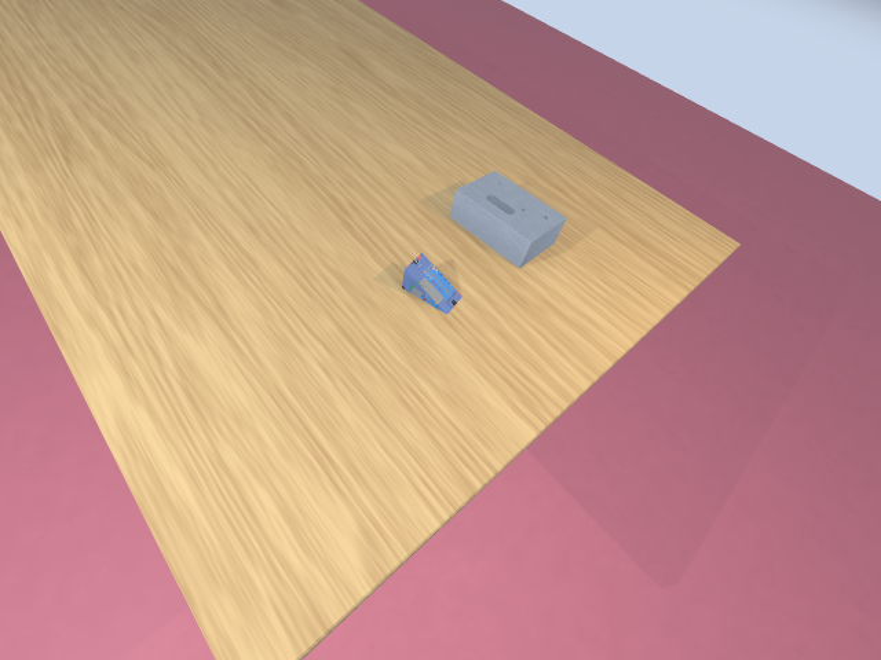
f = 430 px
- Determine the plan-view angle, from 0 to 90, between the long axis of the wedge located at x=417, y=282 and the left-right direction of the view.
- Around 31 degrees.
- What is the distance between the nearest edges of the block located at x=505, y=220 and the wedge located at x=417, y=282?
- Around 126 mm.
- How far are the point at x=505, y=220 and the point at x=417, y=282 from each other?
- Around 192 mm.
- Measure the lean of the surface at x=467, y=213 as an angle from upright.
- Around 0 degrees.
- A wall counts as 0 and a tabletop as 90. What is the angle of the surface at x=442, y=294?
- Around 64 degrees.
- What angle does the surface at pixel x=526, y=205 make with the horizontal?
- Around 0 degrees.
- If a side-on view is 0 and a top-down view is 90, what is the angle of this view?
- Around 51 degrees.
